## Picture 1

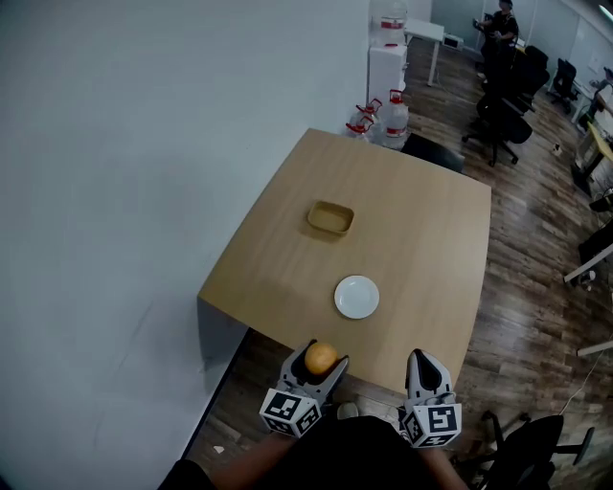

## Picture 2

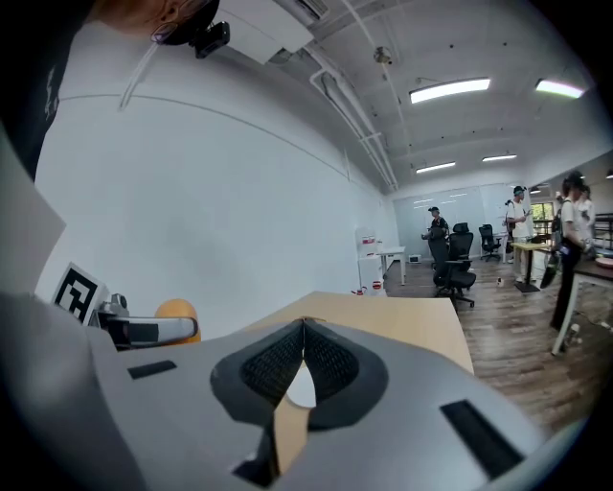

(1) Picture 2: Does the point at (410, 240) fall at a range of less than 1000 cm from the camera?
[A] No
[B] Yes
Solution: [B] Yes
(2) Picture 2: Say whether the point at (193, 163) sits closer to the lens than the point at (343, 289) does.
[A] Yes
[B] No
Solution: [A] Yes
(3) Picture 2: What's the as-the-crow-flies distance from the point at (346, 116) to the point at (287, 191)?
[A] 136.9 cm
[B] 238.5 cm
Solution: [A] 136.9 cm
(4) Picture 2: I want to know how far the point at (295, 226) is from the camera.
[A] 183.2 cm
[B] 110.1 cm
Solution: [B] 110.1 cm
